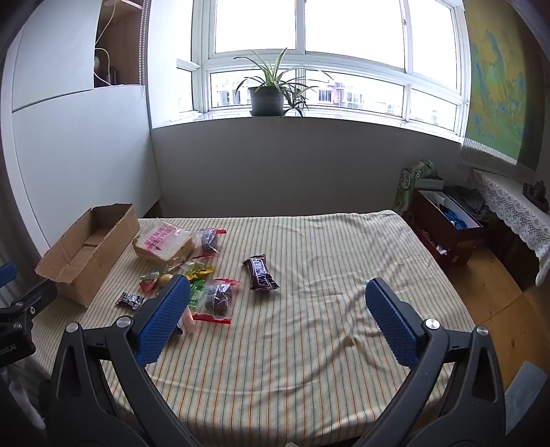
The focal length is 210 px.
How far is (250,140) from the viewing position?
0.773 m

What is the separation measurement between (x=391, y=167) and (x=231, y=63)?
1.232 metres

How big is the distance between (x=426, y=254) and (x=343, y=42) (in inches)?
62.69

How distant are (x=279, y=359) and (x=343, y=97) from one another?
1.635 meters

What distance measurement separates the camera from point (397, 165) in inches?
32.30

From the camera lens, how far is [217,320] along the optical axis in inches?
9.26

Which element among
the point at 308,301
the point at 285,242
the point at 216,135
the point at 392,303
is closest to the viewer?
the point at 392,303

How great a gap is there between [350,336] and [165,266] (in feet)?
0.969

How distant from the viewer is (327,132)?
29.87 inches

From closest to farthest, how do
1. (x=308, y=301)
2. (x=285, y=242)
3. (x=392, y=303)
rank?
(x=392, y=303) < (x=308, y=301) < (x=285, y=242)

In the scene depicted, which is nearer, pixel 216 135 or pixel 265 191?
pixel 216 135

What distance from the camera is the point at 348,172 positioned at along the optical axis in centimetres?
84.5

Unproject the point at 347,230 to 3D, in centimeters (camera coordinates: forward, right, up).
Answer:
(42.0, 14.8, -2.9)

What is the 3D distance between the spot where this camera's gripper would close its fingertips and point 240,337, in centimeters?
15.8

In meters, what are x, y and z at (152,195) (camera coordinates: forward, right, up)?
(0.797, -0.533, 0.094)

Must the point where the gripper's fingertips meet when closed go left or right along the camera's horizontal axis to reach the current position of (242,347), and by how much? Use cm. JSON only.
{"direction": "left", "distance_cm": 4.2}

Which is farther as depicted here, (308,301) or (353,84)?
(353,84)

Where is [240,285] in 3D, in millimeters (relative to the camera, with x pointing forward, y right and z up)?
(307, -54, -105)

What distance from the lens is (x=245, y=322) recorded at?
0.250 meters

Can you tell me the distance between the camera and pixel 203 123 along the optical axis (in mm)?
733

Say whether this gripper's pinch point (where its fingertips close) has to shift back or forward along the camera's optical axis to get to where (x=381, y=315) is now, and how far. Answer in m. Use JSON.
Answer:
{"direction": "back", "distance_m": 0.047}

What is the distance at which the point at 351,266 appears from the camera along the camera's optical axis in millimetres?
336

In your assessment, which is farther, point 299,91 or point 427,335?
point 299,91

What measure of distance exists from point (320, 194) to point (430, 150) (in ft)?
1.940

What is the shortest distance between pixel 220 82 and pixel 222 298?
153.4 centimetres

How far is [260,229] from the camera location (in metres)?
0.430

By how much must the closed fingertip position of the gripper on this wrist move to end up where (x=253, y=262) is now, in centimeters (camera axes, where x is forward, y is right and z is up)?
(19.8, -3.6, -3.5)
